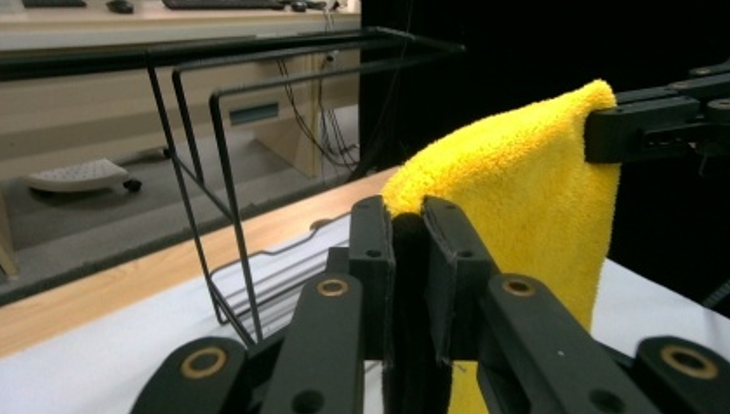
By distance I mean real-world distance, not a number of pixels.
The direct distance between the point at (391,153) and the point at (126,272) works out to 129.7 cm.
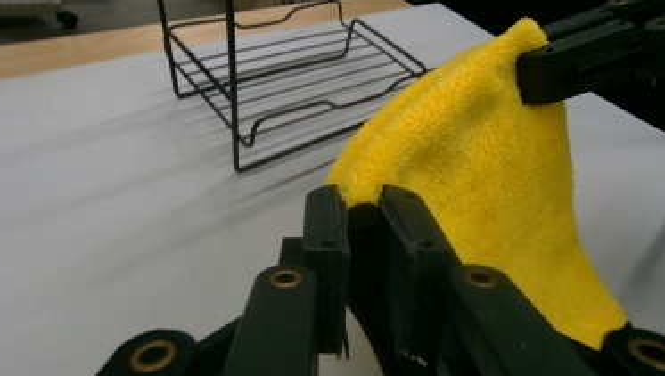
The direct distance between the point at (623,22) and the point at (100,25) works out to 177.8 cm.
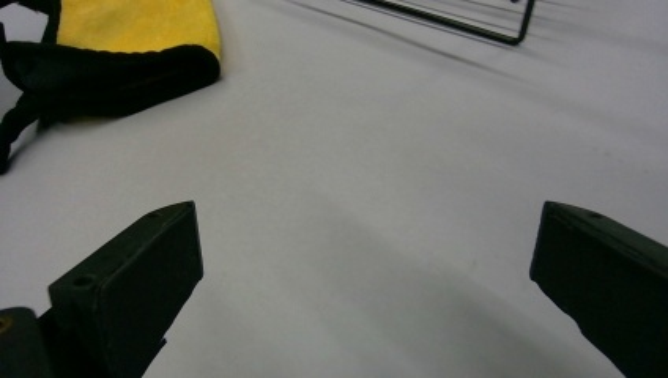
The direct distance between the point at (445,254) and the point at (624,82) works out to 13.4 cm.
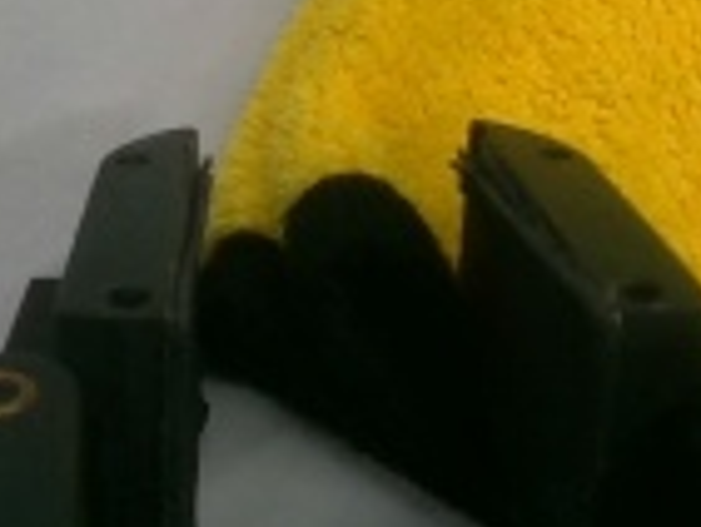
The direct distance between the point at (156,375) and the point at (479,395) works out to 3.1 cm.
